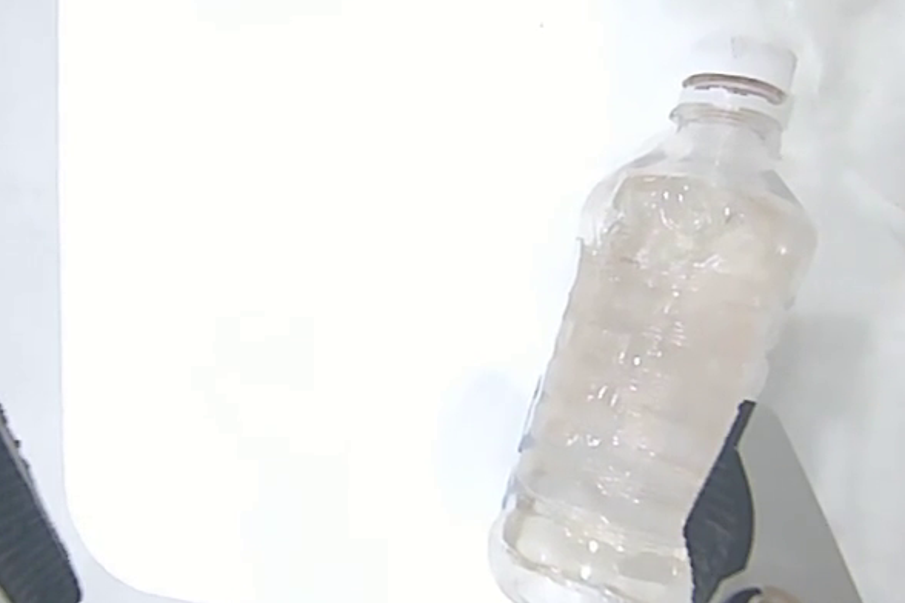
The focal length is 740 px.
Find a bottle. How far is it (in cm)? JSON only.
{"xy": [691, 239], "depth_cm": 19.9}
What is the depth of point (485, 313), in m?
0.28
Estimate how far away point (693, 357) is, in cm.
20.1
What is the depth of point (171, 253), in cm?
31.7
